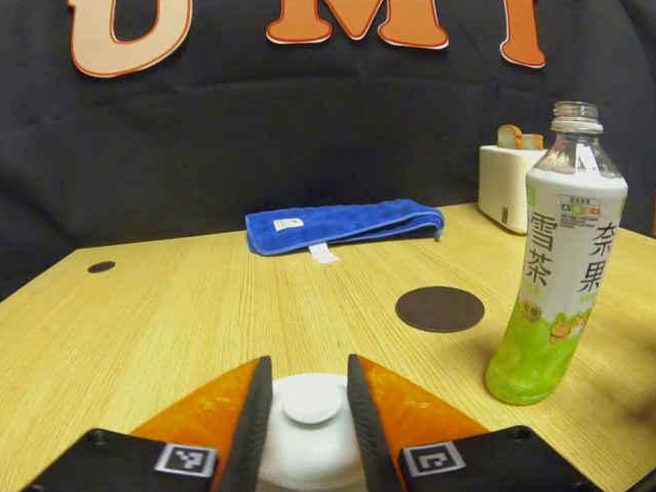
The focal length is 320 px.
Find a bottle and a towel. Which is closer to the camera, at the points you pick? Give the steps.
Bottle: at (558, 262), depth ≈ 13.1 cm
Towel: at (344, 224), depth ≈ 58.5 cm
Depths: 13.1 < 58.5
Closer to the camera: bottle
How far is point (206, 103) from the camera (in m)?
0.552
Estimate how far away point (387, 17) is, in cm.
49.4
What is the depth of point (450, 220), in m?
0.596
